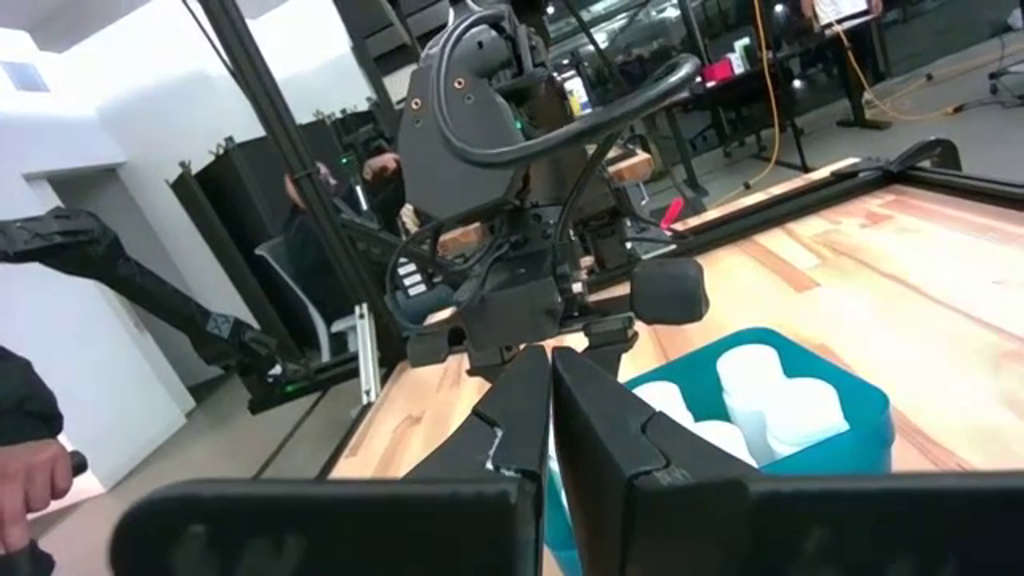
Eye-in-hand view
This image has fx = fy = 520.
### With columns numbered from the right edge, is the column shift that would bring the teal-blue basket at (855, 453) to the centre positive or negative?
positive

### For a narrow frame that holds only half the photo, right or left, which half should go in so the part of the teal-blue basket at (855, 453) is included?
right

